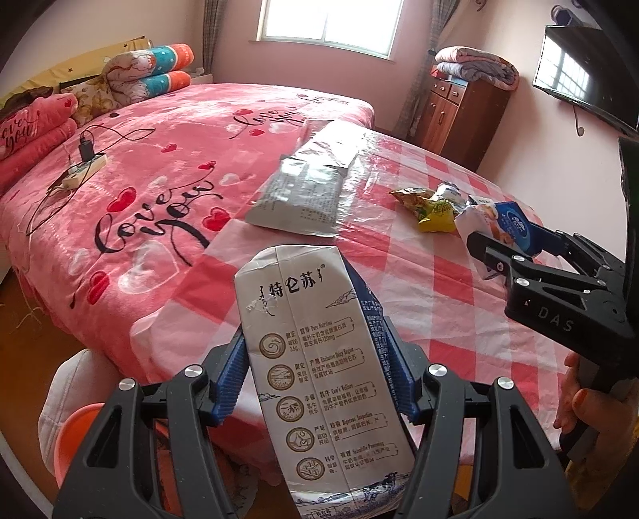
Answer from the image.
Prompt: camera to pixel (443, 345) distance pls
Give it in centimeters. Number only.
Response: 19.1

Prompt: Quick one: pixel (282, 313) nearer the lens than pixel (443, 393)? Return a boolean.
Response: False

Prompt: Quick check: how far is pixel (282, 313) from pixel (443, 345) (centimeters)? Number only.
Response: 16.5

Prompt: Let me check the distance from pixel (464, 446) to pixel (359, 265). Give it in centimeters. Number only.
Response: 20.0

